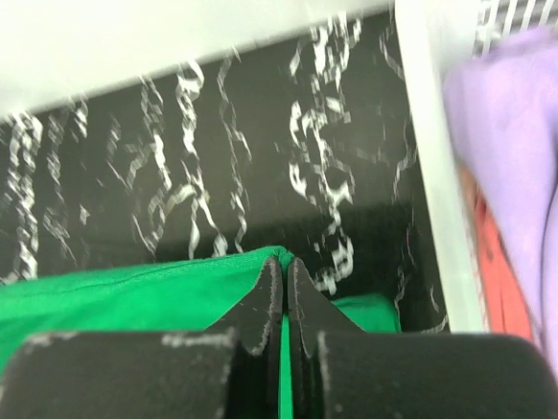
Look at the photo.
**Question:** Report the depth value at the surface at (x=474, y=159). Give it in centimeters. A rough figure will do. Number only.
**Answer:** 20

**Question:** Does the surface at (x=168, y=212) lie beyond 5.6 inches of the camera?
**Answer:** Yes

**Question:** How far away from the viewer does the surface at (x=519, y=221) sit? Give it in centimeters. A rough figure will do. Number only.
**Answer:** 19

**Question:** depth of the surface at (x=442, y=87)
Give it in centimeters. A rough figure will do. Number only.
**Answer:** 22

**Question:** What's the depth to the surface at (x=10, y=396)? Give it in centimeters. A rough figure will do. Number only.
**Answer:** 3

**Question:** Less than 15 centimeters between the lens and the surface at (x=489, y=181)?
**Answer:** No

